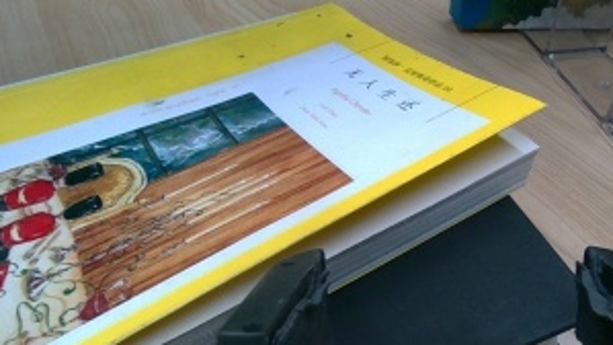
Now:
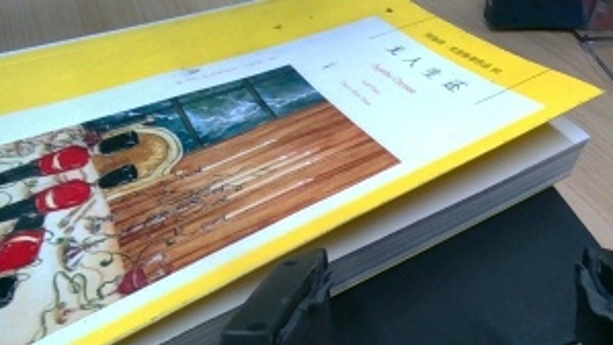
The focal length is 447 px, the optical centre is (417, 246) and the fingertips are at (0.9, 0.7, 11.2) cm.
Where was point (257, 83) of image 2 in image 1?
[220, 112]
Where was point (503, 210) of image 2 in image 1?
[460, 221]
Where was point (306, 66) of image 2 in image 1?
[267, 93]
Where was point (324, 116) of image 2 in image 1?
[283, 140]
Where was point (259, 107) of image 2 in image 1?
[221, 134]
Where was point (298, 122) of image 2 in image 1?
[258, 146]
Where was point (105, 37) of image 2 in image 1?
[72, 74]
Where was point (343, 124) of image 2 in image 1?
[301, 146]
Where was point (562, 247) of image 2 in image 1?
[519, 253]
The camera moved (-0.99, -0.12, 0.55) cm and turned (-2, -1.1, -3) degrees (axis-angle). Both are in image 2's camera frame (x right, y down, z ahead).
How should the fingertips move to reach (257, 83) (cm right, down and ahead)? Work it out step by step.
In image 1: (220, 112)
Lens distortion: small
Corrected for the turn = (220, 112) rotated by (2, 1.1, 3) degrees = (236, 86)
Disparity in x = 236 - 257 = -21 px
Pixels from centre = 236 - 417 = -181 px
Depth = (focal length · move right - pixels from centre · move ahead) / disparity = (447 · (-0.99) - (-181) · 0.55) / (-21) = (-442.53 - (-99.55)) / (-21) = -342.98 / (-21) = 16.3 cm
Right of the camera = (x - centre x) · depth / focal length = (257 - 417) · 16.3 / 447 = -5.8 cm
Down from the camera = (y - centre y) · depth / focal length = (83 - 246) · 16.3 / 447 = -5.9 cm
Offset = (right, down, depth) - fingertips = (-5.8, -5.9, 16.3) - (0.9, 0.7, 11.2) = (-6.7, -6.6, 5.1) cm
Between the fingers? no
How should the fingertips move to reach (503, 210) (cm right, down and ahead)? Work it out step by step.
In image 1: (460, 221)
Lens distortion: small
Corrected for the turn = (460, 221) rotated by (2, 1.1, 3) degrees = (470, 208)
Disparity in x = 470 - 503 = -33 px
Pixels from centre = 470 - 417 = 53 px
Depth = (focal length · move right - pixels from centre · move ahead) / disparity = (447 · (-0.99) - 53 · 0.55) / (-33) = (-442.53 - 29.15) / (-33) = -471.68 / (-33) = 14.3 cm
Right of the camera = (x - centre x) · depth / focal length = (503 - 417) · 14.3 / 447 = 2.8 cm
Down from the camera = (y - centre y) · depth / focal length = (210 - 246) · 14.3 / 447 = -1.2 cm
Offset = (right, down, depth) - fingertips = (2.8, -1.2, 14.3) - (0.9, 0.7, 11.2) = (1.9, -1.9, 3.1) cm
Between the fingers? no
